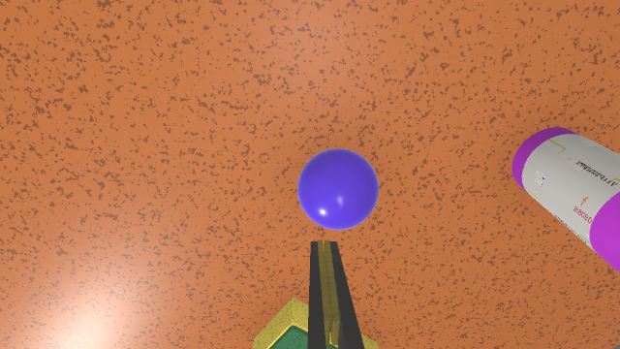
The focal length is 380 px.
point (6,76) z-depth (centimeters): 25.7
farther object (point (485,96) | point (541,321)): point (541,321)
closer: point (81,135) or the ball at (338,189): ball at (338,189)
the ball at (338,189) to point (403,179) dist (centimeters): 8.0
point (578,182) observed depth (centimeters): 22.8
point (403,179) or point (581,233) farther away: point (403,179)
